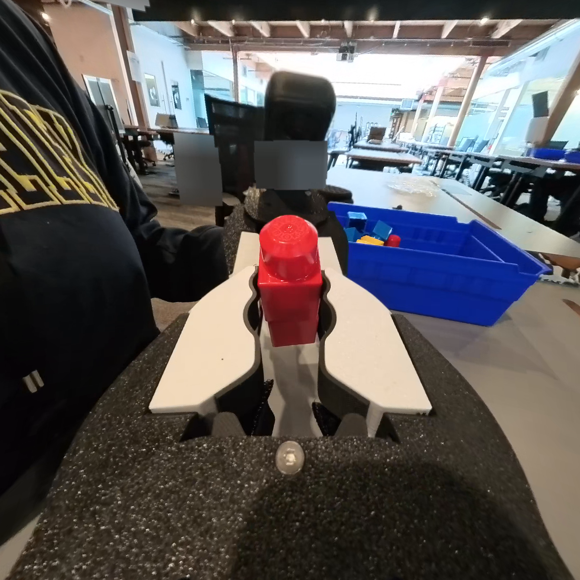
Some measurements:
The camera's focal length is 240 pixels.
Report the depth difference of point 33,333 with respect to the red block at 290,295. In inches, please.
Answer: 2.0
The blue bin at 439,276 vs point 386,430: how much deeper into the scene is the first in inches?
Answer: 10.2
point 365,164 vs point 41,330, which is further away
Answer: point 365,164
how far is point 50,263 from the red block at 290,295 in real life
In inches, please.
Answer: 7.2
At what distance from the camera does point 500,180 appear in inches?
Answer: 140.9
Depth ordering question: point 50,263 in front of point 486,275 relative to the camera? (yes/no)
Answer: Yes
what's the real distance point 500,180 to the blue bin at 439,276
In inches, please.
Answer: 182.9
